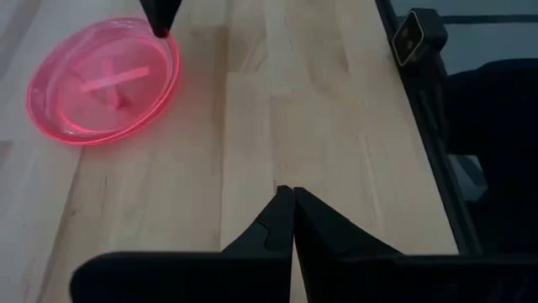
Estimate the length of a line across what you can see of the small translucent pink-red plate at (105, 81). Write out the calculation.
True span ≈ 15.9 cm
Edges: (33, 120), (175, 44)
Span in the image = sqrt((175 - 33)^2 + (120 - 44)^2) = 161 px
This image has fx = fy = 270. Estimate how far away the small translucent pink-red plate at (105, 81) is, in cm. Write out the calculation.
Depth = focal length * true span / span in the image = 270 * 15.9 / 161 = 26.7 cm
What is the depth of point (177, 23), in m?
0.343
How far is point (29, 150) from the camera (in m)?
0.256
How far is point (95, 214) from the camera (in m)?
0.234
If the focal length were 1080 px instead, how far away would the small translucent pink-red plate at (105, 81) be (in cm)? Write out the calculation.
Depth = focal length * true span / span in the image = 1080 * 15.9 / 161 = 106.7 cm
